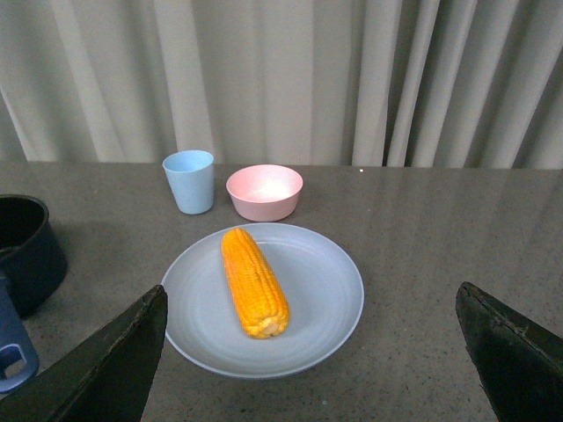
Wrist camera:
**Question:** how far is the plate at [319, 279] in front of gripper along the direction its pointing
Use centimeters.
**Answer:** roughly 25.5 cm

**Question:** What forward advance puts the fingertips level with the corn, in centimeters?
**Answer:** roughly 18.3 cm

**Question:** Relative to my gripper, is the plate on the left or the right?
**Answer:** right

**Question:** Report the horizontal and vertical correction that brings the gripper in line with the corn. Use centimeters.
**Answer:** left by 3.1 cm; down by 17.6 cm

